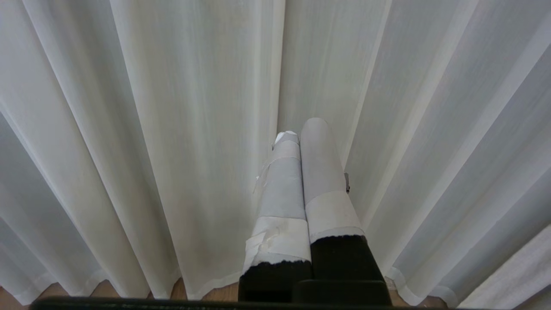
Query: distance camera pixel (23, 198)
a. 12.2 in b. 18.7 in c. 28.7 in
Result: c.
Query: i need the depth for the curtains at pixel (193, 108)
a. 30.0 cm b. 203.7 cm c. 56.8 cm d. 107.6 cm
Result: c.
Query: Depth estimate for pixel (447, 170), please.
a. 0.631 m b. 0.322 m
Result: a.
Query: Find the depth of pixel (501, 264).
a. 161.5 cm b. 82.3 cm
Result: b.
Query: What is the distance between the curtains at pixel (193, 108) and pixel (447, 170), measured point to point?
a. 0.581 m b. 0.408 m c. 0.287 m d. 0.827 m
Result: a.
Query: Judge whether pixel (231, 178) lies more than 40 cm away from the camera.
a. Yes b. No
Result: a.
